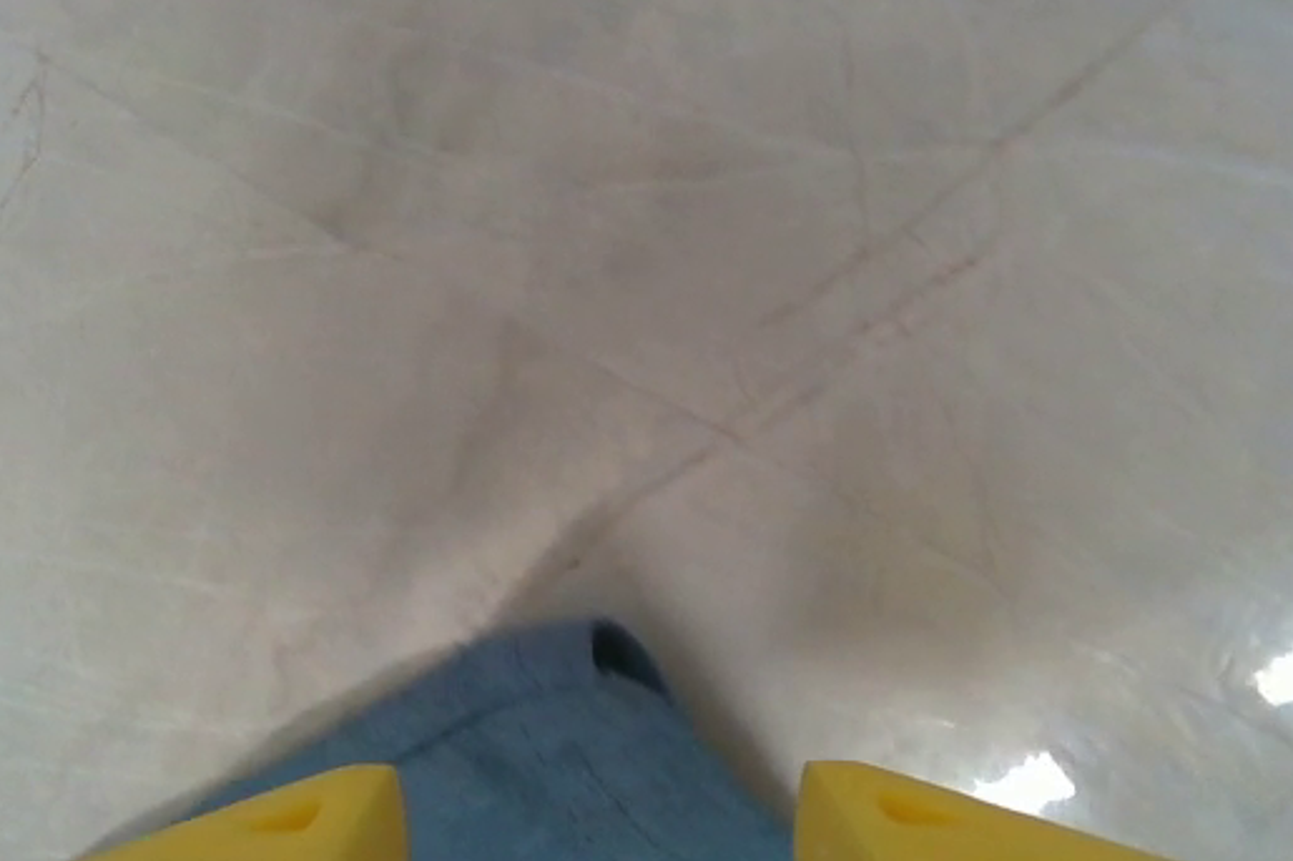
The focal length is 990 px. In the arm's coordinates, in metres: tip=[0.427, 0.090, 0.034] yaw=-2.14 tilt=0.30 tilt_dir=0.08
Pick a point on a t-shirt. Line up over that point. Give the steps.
T-shirt: at (581, 842)
Spot straight below the gripper: (629, 706)
Gap right in the picture ≈ -0.006 m
Gap up in the picture ≈ -0.019 m
Picture right, in the arm's axes = (cos(yaw), sin(yaw)) = (cos(-2.14), sin(-2.14)) = (-0.539, -0.842)
Picture up, in the arm's axes = (-sin(yaw), cos(yaw)) = (0.842, -0.539)
Move = gap right · picture right + gap up · picture up = -0.006 · (-0.539, -0.842) + (-0.019) · (0.842, -0.539) = (-0.013, 0.015) m
Goal = tip + move = (0.427, 0.090) + (-0.013, 0.015) = (0.414, 0.105) m
Distance to move = √((-0.013)² + 0.015²) = 0.01985 m
Already lined up (within 0.02 m)? 0.01985 < 0.02, so yes
